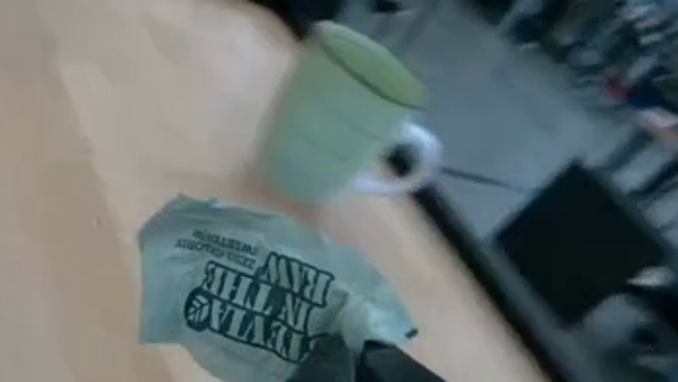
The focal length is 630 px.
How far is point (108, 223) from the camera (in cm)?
32.9
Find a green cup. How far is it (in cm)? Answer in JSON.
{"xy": [349, 104], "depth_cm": 38.5}
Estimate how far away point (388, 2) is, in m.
3.288
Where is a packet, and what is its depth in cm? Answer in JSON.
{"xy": [258, 287], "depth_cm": 12.3}
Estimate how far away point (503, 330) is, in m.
0.489
